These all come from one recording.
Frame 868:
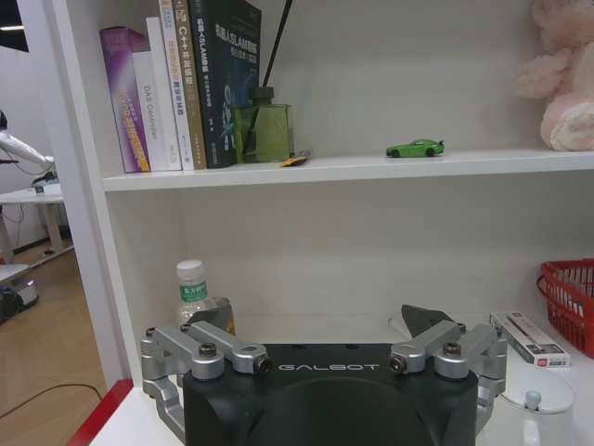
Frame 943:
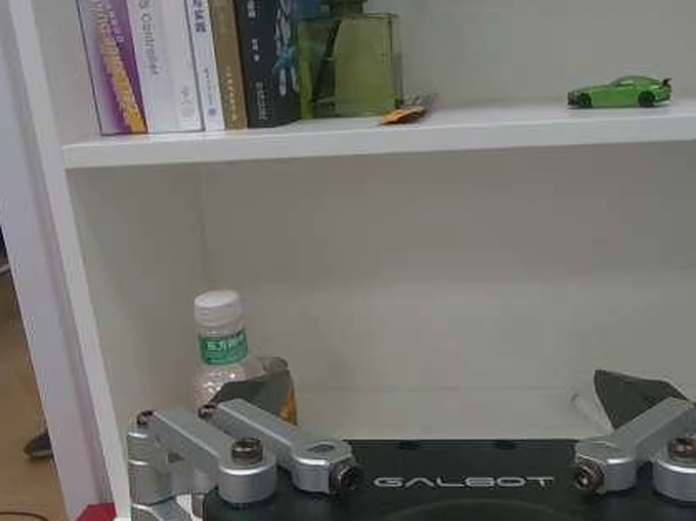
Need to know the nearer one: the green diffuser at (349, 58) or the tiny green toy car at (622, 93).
Pretty sure it's the tiny green toy car.
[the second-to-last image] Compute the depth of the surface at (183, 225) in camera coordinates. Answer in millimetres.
771 millimeters or so.
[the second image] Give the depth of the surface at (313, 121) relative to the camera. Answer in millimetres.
About 569 millimeters.
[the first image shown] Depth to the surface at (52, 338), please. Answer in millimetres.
Somewhere near 2199 millimeters.
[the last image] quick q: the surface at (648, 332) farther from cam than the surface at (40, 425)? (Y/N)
N
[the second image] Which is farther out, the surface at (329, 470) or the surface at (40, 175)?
The surface at (40, 175), I'd say.
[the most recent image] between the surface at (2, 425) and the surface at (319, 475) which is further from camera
The farther one is the surface at (2, 425).
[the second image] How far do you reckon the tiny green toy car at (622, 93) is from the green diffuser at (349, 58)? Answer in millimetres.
Close to 235 millimeters.
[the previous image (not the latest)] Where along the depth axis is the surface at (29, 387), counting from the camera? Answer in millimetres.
About 1781 millimeters from the camera.
